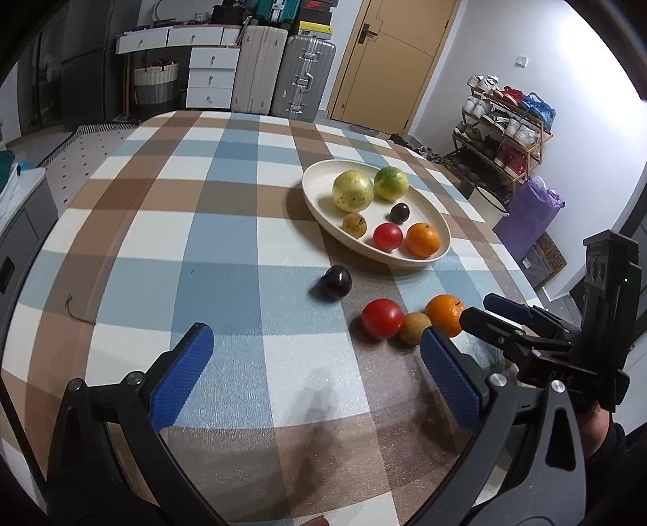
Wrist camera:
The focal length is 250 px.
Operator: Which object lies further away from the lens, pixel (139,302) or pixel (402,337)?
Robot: Pixel (402,337).
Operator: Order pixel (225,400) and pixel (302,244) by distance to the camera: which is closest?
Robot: Pixel (225,400).
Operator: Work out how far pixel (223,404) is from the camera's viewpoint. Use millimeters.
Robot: 124 millimeters.
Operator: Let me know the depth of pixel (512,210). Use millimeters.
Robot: 1117 millimeters.
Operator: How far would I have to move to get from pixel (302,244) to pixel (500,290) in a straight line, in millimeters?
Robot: 289 millimeters.
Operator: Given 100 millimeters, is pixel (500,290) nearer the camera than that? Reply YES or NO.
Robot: NO.
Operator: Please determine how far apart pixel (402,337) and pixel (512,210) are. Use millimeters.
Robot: 1468 millimeters.
